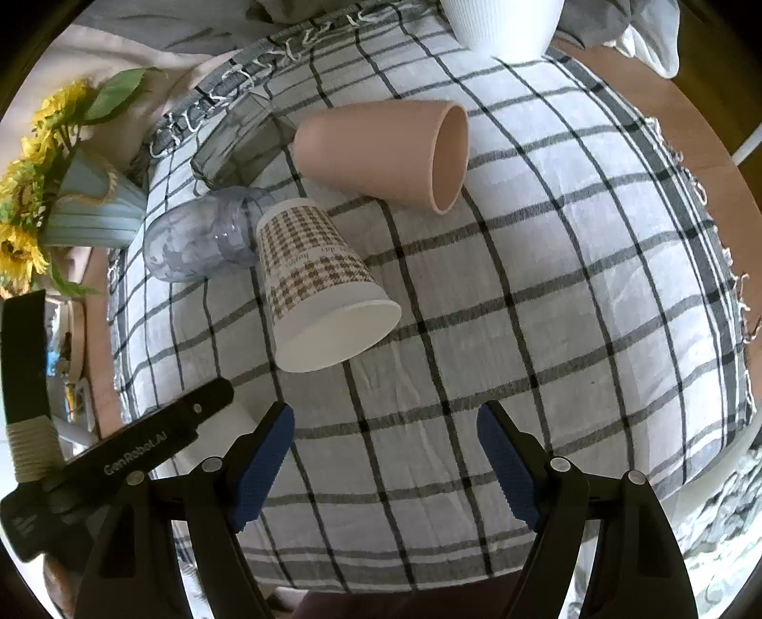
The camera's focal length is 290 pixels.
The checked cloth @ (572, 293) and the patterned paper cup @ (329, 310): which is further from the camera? the checked cloth
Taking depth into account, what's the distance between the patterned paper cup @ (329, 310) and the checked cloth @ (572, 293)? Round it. 6 in
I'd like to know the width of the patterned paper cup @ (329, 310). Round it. 2 in
